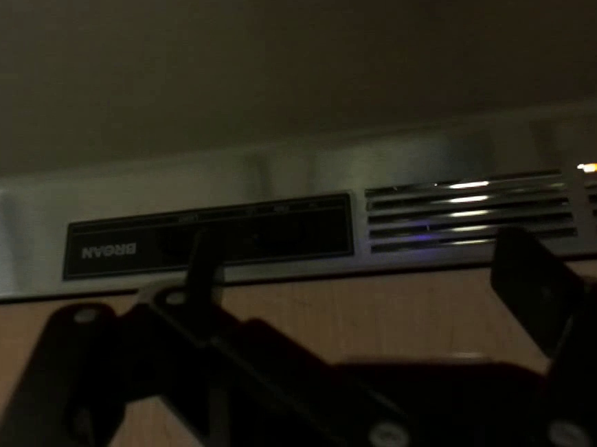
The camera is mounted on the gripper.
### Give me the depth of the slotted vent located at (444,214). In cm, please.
21.5

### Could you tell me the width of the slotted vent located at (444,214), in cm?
2.7

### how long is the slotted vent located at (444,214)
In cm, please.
8.0

